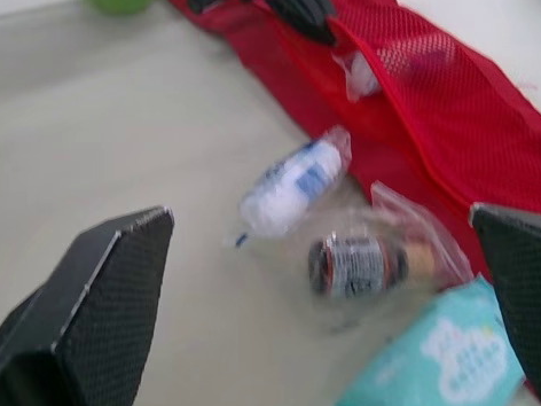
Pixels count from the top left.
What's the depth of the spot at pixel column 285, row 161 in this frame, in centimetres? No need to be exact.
About 24 cm from the camera.
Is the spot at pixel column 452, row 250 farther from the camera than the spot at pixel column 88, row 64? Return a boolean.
false
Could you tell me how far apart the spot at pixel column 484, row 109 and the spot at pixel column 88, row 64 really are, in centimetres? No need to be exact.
I get 28 cm.
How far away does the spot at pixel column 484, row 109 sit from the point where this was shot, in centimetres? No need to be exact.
Roughly 32 cm from the viewpoint.
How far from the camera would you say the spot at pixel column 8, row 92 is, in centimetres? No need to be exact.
I'd estimate 29 cm.
